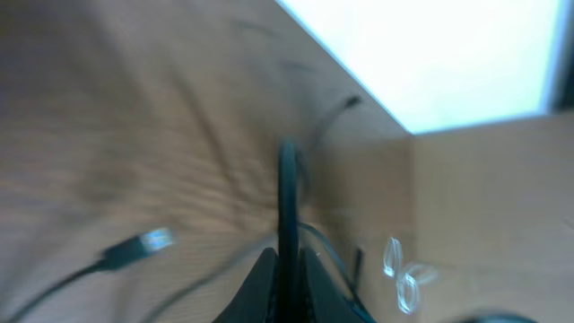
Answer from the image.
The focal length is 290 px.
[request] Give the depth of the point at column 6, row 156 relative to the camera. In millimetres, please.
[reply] That's 182 mm.
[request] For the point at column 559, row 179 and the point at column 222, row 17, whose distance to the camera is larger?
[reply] The point at column 559, row 179 is the more distant one.
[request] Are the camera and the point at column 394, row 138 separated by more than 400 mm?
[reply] yep
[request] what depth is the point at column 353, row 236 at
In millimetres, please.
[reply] Around 556 mm.
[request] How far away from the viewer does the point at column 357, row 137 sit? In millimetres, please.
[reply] Somewhere near 632 mm.
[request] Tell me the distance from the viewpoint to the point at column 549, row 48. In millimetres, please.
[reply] Somewhere near 575 mm.
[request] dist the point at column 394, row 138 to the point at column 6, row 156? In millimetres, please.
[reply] approx 818 mm
